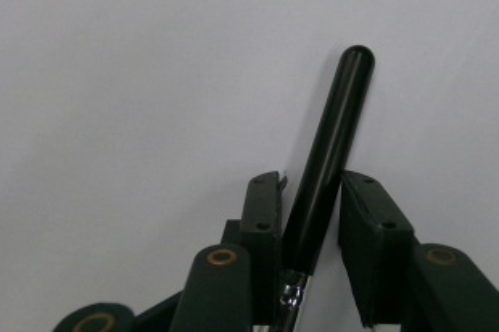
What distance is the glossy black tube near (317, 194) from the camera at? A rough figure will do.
Estimated at 0.09 m.
